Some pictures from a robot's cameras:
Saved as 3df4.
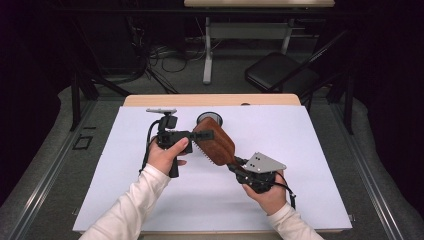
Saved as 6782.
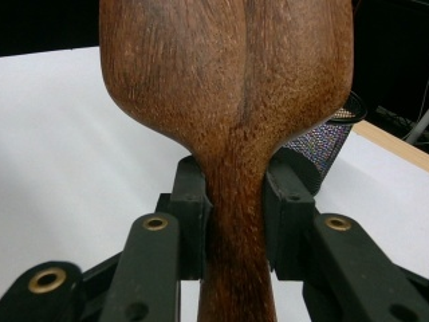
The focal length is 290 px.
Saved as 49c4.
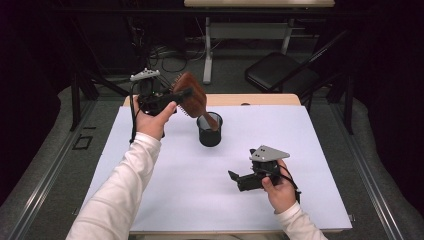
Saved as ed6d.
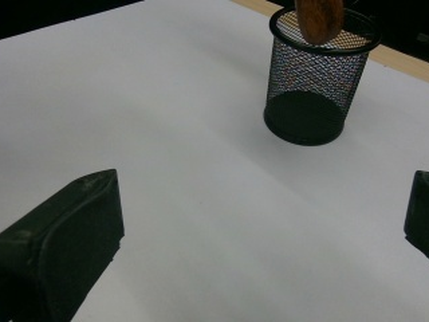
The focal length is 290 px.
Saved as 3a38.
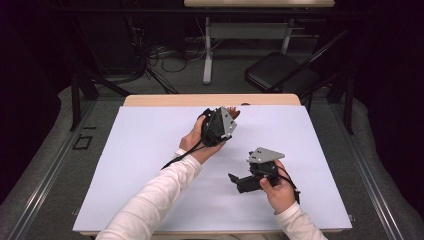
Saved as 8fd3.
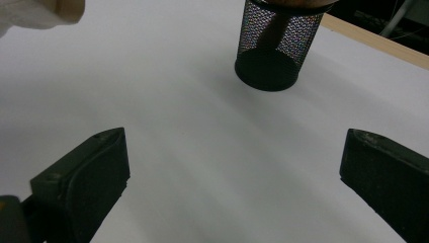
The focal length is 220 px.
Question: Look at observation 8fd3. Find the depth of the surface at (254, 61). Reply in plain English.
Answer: It's roughly 245 millimeters from the lens.

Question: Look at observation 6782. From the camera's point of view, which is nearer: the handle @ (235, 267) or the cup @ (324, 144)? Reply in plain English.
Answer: It's the handle.

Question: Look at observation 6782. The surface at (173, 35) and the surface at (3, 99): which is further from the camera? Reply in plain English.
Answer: the surface at (3, 99)

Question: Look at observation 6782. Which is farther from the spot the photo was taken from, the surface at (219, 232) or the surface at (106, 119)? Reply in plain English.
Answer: The surface at (106, 119), I'd say.

